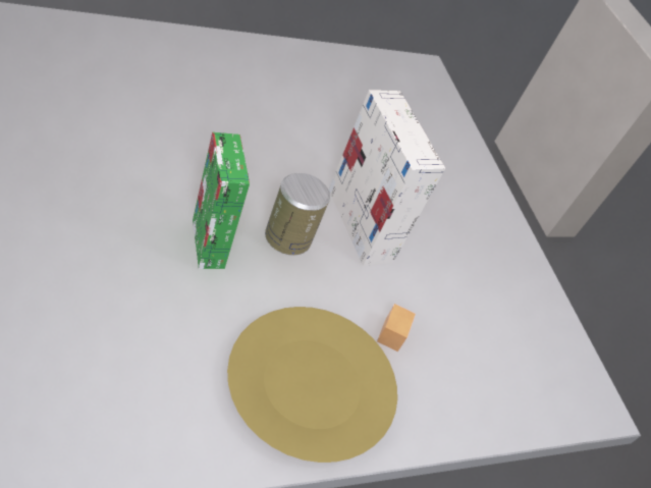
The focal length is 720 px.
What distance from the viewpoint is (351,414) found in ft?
3.074

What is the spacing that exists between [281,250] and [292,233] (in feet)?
0.137

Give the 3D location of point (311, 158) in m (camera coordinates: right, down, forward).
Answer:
(-0.025, -0.150, 1.253)

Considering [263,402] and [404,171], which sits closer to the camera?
[263,402]

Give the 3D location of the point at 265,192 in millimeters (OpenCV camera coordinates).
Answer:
(-97, -84, 1167)

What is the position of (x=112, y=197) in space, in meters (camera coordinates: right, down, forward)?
(-0.313, -0.069, 1.068)

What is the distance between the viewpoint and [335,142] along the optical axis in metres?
1.303

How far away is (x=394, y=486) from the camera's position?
1864 millimetres

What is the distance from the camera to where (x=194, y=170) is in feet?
3.780

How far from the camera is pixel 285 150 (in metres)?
1.248

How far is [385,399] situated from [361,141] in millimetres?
393

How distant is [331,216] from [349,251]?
0.074 metres

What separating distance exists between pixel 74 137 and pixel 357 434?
0.629 m

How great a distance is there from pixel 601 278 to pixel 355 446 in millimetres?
2025

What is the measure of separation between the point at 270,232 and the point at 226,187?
0.592 ft

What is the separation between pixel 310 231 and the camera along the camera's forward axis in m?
1.057

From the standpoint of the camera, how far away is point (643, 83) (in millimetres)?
2265

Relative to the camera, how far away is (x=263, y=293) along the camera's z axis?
1.030 meters

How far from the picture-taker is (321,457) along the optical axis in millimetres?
873
